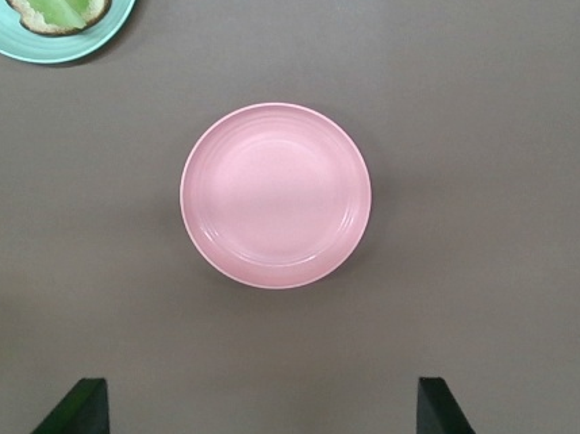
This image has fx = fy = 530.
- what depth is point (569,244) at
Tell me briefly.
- Point (569,244) appears at a camera distance of 583 mm.
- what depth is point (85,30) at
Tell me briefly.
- Point (85,30) appears at a camera distance of 520 mm.
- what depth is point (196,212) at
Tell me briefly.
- Point (196,212) appears at a camera distance of 558 mm.
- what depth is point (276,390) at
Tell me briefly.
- Point (276,390) appears at a camera distance of 627 mm.
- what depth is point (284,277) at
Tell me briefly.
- Point (284,277) appears at a camera distance of 574 mm.
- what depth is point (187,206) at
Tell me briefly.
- Point (187,206) appears at a camera distance of 549 mm.
